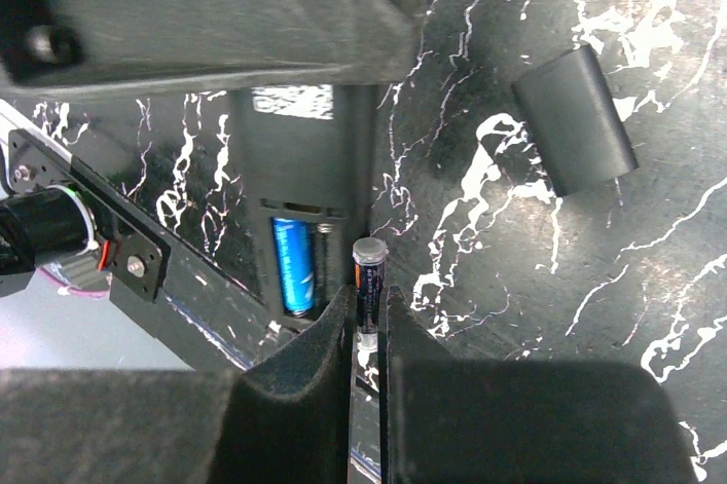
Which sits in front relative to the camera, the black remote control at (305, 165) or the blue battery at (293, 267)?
black remote control
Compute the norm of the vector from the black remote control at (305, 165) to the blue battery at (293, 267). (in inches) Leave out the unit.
1.6
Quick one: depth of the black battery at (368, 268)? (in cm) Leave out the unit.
12.9
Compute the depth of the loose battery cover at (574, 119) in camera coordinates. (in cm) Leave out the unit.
21.0
